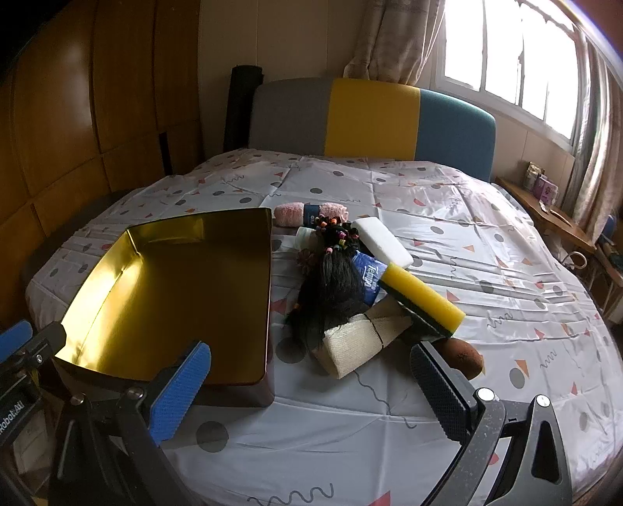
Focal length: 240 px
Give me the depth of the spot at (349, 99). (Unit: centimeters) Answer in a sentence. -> The spot at (349, 99) sits 80.2 centimeters from the camera.
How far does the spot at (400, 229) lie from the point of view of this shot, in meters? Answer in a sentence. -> Along the camera's viewing axis, the spot at (400, 229) is 0.432 meters out.
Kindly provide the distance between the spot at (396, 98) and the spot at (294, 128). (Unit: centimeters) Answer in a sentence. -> The real-world distance between the spot at (396, 98) and the spot at (294, 128) is approximately 46.5 centimeters.
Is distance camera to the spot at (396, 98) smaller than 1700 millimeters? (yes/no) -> yes
